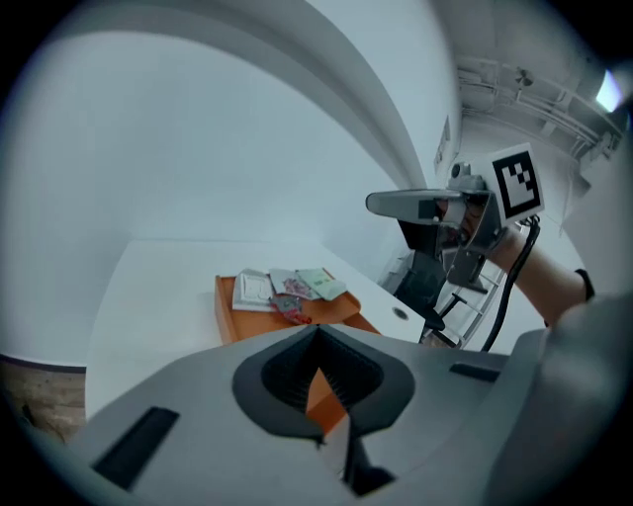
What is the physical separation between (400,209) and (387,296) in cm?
49.8

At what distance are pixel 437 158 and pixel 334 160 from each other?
1446 millimetres

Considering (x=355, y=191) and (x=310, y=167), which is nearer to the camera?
(x=310, y=167)

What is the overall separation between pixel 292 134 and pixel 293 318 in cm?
56.7

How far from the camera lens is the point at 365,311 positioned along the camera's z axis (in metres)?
0.413

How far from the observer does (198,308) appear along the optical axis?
8.90 inches

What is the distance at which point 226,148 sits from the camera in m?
0.343

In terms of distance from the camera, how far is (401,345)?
65mm

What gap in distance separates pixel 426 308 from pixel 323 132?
1920 mm

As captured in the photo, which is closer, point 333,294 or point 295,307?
point 295,307

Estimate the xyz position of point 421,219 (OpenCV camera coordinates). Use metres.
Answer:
(0.107, -0.033, 0.132)

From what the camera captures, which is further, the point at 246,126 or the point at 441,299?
the point at 441,299

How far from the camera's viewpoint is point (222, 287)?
0.198m

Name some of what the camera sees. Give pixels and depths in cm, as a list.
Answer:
- packets [288, 287]: 25.4 cm

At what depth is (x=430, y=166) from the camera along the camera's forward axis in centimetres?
101.8

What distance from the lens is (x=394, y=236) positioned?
5.412 ft

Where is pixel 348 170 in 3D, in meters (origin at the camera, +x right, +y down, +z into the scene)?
(0.162, -0.421, 0.698)

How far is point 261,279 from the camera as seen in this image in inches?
9.65
